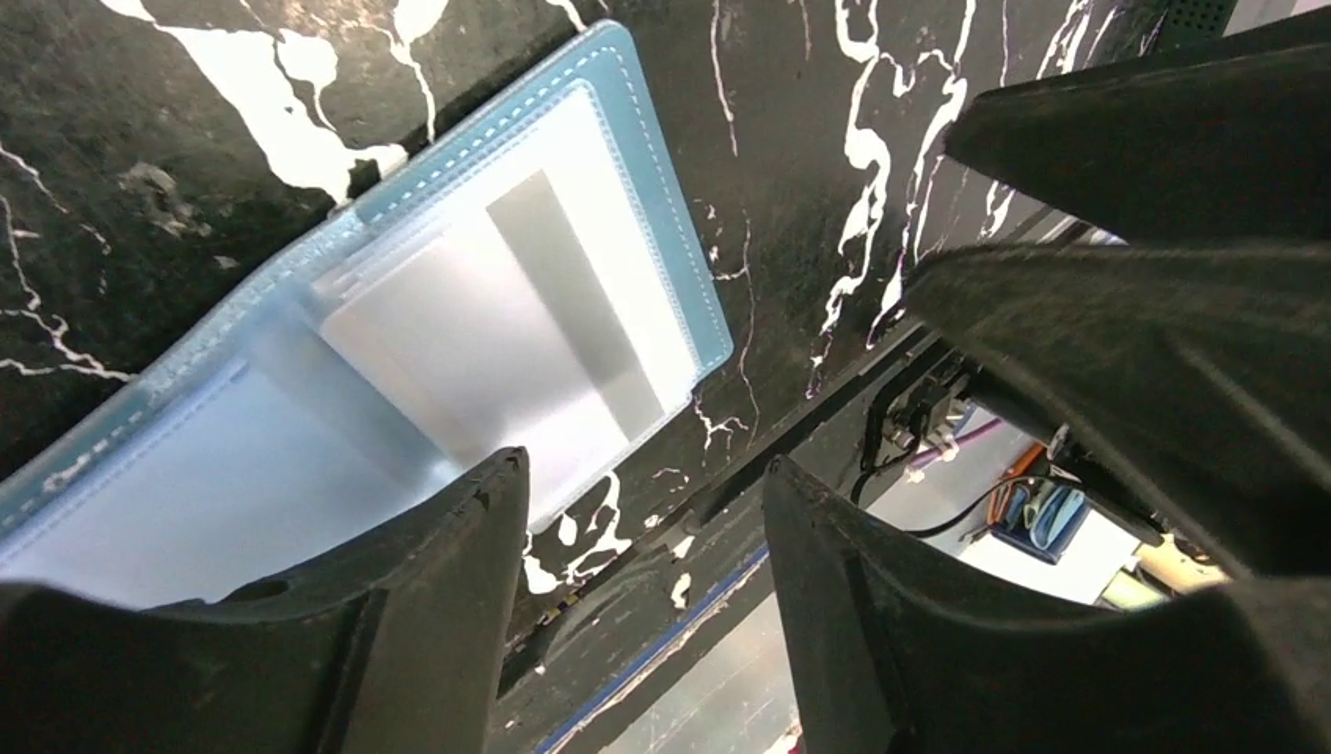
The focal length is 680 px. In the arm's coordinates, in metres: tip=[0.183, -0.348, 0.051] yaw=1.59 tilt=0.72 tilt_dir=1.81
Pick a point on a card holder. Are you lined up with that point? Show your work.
Card holder: pixel (487, 314)
Where the gripper would land, going straight down: (573, 402)
Gap right in the picture ≈ -0.017 m
Gap up in the picture ≈ 0.034 m
Picture right, in the arm's axes = (cos(yaw), sin(yaw)) = (cos(1.59), sin(1.59)) = (-0.019, 1.000)
Picture up, in the arm's axes = (-sin(yaw), cos(yaw)) = (-1.000, -0.019)
Move = gap right * picture right + gap up * picture up = -0.017 * (-0.019, 1.000) + 0.034 * (-1.000, -0.019) = (-0.034, -0.018) m
New position = tip + move = (0.183, -0.348) + (-0.034, -0.018) = (0.149, -0.366) m
Distance to move = sqrt((-0.034)^2 + (-0.018)^2) = 0.038 m
Lined up (within 0.02 m)? 0.038 >= 0.02, so no
